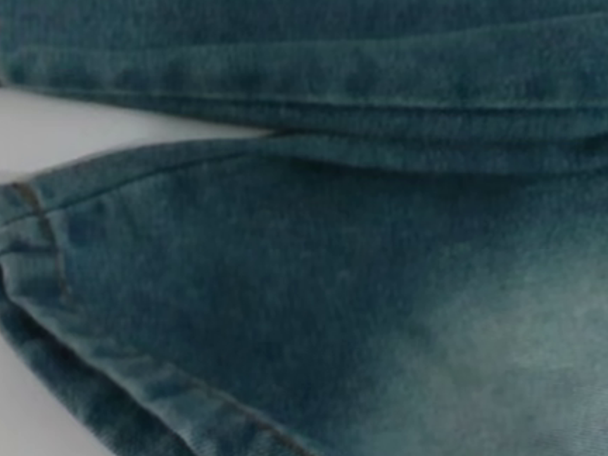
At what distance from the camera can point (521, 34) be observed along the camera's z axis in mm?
194

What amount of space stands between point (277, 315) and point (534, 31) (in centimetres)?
8.7

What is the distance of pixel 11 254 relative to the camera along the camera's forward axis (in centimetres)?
21.1

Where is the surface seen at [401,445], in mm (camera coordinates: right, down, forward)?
(22, 49, 194)

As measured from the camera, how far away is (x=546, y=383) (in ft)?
0.631

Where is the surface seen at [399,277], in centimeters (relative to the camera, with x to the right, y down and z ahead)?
(2.2, 1.2, 20.2)

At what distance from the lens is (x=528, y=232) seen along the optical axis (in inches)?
7.87

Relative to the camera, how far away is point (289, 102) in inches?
8.18

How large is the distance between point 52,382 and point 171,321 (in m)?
0.032

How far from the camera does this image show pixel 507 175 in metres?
0.202

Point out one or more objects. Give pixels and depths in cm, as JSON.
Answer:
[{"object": "hems", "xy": [16, 227], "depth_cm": 21.3}]

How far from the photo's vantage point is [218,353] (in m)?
0.207

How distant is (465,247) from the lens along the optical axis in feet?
0.661

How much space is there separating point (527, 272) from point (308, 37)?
78 millimetres
